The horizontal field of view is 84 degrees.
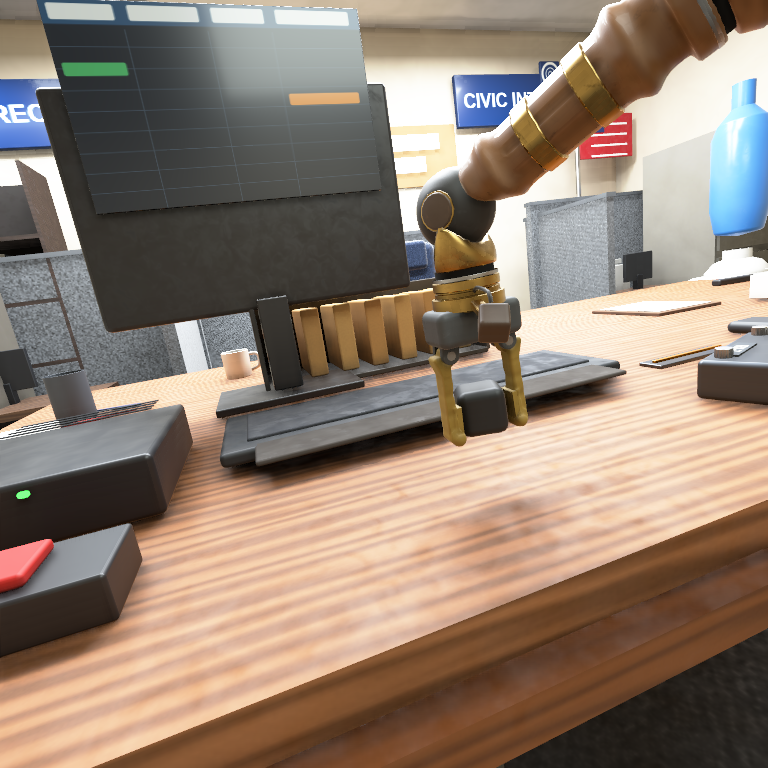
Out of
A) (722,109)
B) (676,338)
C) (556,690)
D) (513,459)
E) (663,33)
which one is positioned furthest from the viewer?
(722,109)

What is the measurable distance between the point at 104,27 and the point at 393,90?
11.151 ft

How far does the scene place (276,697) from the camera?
0.866 ft

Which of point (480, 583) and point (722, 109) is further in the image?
point (722, 109)

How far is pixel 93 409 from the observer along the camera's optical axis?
3.824 feet

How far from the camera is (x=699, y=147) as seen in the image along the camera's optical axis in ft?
10.091

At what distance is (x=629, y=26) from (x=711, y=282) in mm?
2524

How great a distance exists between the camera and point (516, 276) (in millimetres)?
4295

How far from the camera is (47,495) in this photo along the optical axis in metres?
0.471

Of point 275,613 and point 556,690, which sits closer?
point 556,690

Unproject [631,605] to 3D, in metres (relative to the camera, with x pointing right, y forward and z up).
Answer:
(0.204, 0.349, -0.183)

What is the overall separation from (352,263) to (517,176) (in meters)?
0.755

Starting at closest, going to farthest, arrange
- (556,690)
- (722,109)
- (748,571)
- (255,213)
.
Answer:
1. (556,690)
2. (748,571)
3. (255,213)
4. (722,109)

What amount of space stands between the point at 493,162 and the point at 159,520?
0.524 metres

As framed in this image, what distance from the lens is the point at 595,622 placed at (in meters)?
0.340

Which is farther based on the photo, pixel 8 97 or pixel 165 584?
pixel 8 97

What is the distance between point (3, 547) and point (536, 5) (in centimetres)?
482.3

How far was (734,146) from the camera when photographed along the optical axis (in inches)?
104.48

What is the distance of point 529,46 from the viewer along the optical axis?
392.0 centimetres

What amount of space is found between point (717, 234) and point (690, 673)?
2963 millimetres

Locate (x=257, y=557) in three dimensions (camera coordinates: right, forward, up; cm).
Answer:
(-12.2, 40.9, -16.7)

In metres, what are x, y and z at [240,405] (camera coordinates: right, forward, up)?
(-0.318, 0.940, -0.048)

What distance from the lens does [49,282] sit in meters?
2.606
